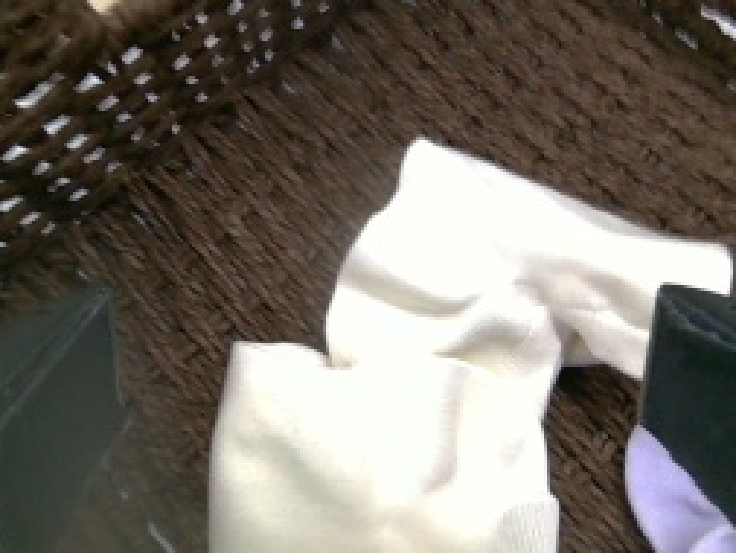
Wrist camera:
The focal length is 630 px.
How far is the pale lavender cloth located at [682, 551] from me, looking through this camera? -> 167mm
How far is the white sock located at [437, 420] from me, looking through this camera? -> 162mm
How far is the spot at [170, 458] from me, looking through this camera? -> 182mm
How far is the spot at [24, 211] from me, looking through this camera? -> 177mm
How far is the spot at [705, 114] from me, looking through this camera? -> 221mm
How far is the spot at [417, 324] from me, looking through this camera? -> 170mm
